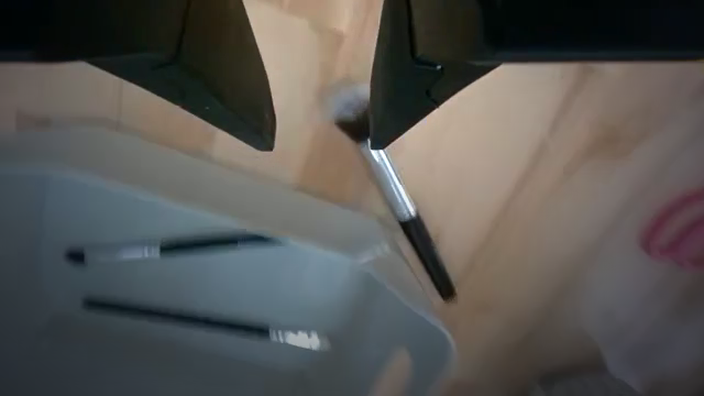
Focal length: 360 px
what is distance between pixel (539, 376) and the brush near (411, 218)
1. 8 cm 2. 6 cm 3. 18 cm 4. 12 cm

3.

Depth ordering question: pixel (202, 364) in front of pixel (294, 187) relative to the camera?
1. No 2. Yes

1.

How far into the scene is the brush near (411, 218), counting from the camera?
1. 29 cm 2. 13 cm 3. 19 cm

3.

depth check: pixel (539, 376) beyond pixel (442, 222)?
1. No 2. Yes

2.

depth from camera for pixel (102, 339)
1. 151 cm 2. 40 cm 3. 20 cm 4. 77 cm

3.

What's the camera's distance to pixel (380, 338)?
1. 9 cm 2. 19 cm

2.

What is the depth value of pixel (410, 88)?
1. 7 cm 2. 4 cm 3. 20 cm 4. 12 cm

1.

